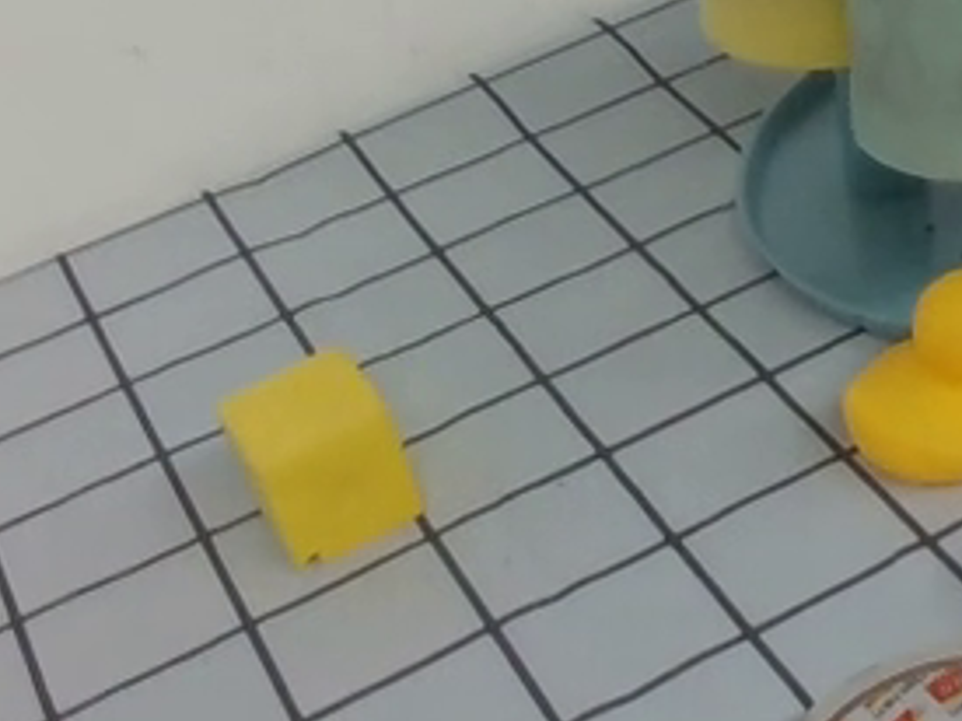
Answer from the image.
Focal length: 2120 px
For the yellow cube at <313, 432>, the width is 1.4in.
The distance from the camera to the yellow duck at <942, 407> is 19.8in.
